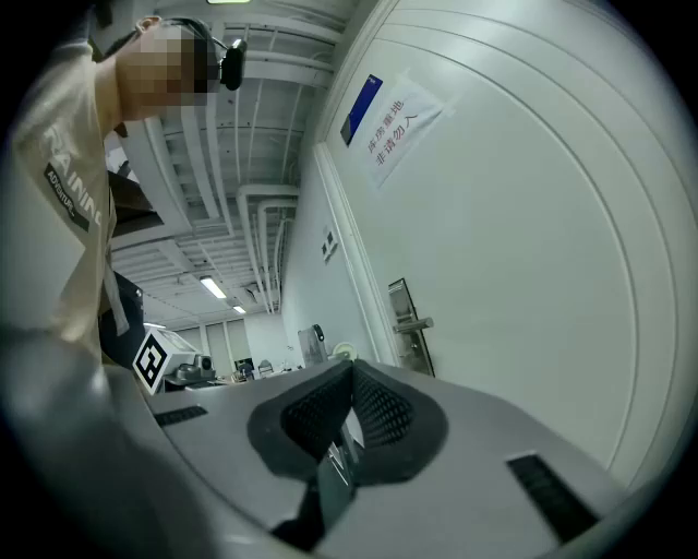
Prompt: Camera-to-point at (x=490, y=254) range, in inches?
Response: 9.9 inches.

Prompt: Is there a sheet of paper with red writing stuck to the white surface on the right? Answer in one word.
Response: Yes

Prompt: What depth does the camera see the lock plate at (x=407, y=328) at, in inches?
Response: 15.4 inches.

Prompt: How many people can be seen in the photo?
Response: One person can be seen.

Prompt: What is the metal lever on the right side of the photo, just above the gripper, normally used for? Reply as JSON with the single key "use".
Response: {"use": "opening and closing a door"}

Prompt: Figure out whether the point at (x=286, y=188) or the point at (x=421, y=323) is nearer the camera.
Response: The point at (x=421, y=323).

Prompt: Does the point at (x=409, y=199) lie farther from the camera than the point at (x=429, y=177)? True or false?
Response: True.

